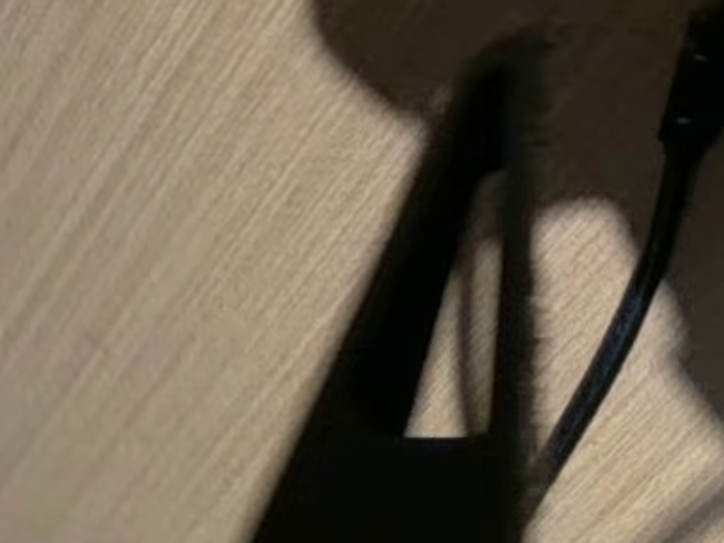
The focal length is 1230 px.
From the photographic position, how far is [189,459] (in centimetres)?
34.5

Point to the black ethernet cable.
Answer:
(694, 97)

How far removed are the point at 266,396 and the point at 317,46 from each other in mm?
93

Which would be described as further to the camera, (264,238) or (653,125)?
(264,238)

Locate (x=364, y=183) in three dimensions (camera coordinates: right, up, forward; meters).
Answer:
(0.002, 0.021, 0.290)

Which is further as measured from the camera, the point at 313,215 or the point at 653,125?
the point at 313,215

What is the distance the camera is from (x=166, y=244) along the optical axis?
1.076 ft

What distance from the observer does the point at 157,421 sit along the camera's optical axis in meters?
0.35

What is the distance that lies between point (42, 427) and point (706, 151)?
0.21m

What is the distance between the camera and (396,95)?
0.913 feet

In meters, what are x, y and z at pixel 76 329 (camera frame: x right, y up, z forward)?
(-0.075, -0.014, 0.353)

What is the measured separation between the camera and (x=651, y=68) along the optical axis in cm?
24.4

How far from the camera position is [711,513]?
0.877ft

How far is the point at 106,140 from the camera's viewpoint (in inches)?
12.90

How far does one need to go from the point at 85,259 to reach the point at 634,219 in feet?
0.51

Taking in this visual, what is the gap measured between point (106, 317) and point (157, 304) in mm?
18

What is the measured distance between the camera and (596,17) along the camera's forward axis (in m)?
0.25
